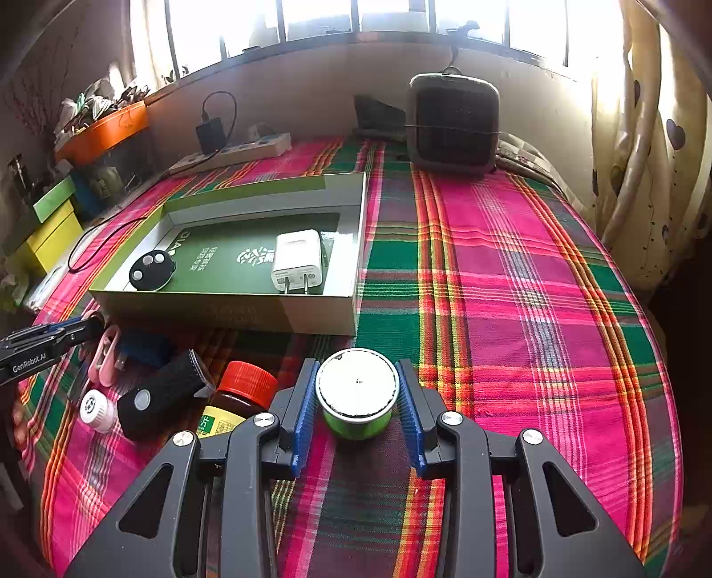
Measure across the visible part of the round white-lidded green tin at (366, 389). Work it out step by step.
True span ≈ 3.2 cm
Edges: (321, 405), (398, 379)
Span in the image = sqrt((398 - 321)^2 + (405 - 379)^2) = 81 px
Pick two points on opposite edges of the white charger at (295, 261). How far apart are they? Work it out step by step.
True span ≈ 3.2 cm
Edges: (273, 262), (321, 261)
Span in the image = sqrt((321 - 273)^2 + (262 - 261)^2) = 48 px
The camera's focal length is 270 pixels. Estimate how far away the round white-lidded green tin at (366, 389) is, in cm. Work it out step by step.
Depth = focal length * true span / span in the image = 270 * 3.2 / 81 = 10.7 cm
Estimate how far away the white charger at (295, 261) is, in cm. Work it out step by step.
Depth = focal length * true span / span in the image = 270 * 3.2 / 48 = 18.0 cm
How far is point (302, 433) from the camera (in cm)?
7.6
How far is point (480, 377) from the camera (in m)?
0.132
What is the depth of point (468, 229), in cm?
22.2
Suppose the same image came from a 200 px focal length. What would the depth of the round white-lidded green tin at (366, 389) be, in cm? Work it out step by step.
Depth = focal length * true span / span in the image = 200 * 3.2 / 81 = 7.9 cm
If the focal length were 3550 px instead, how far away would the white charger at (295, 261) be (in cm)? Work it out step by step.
Depth = focal length * true span / span in the image = 3550 * 3.2 / 48 = 236.7 cm
